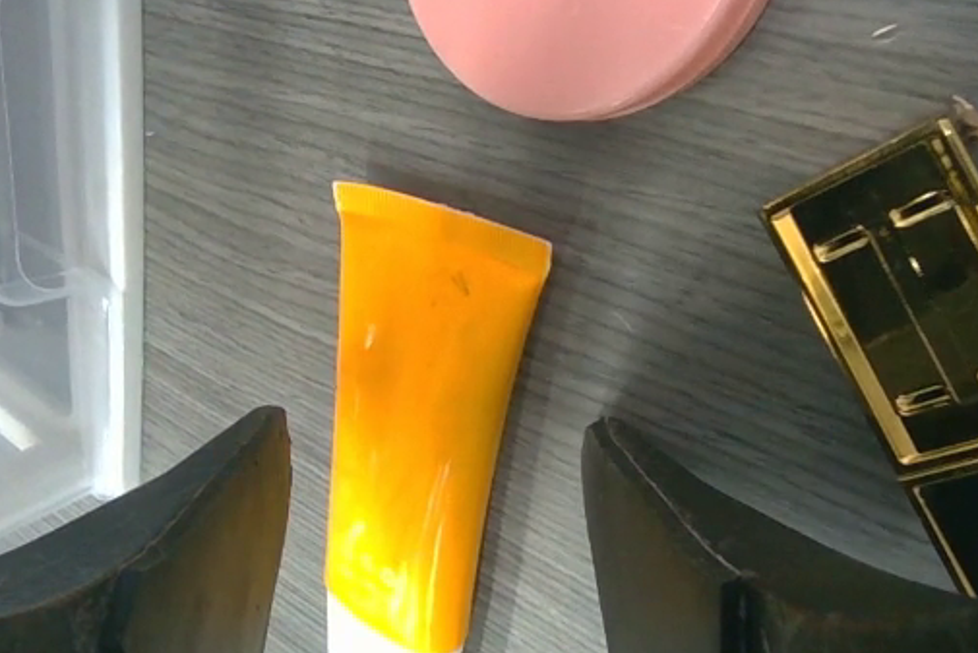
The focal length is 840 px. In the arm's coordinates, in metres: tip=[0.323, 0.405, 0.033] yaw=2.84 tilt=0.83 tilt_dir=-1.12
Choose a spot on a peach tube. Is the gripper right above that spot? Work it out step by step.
Peach tube: at (446, 270)
Spot straight below the gripper: (448, 427)
Offset right in the image ≈ -0.002 m
Offset up in the image ≈ 0.029 m
Image right, in the arm's axes = (cos(yaw), sin(yaw)) = (cos(2.84), sin(2.84)) = (-0.955, 0.297)
Image up, in the arm's axes = (-sin(yaw), cos(yaw)) = (-0.297, -0.955)
Move = offset right × image right + offset up × image up = -0.002 × (-0.955, 0.297) + 0.029 × (-0.297, -0.955) = (-0.007, -0.028) m
Goal = tip + move = (0.323, 0.405) + (-0.007, -0.028) = (0.316, 0.377) m
Distance to move = √((-0.007)² + (-0.028)²) = 0.029 m
Lined up (within 0.02 m)? 0.029 ≥ 0.02, so no
